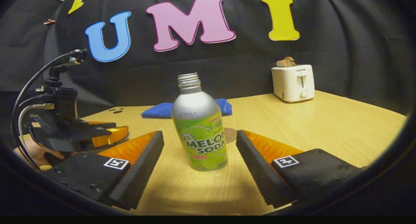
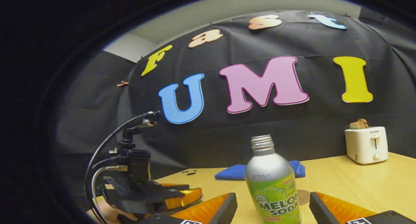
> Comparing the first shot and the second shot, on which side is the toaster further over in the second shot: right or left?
right
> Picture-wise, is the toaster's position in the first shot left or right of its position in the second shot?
left
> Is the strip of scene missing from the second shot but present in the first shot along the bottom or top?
bottom
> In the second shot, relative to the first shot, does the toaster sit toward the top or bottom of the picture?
bottom
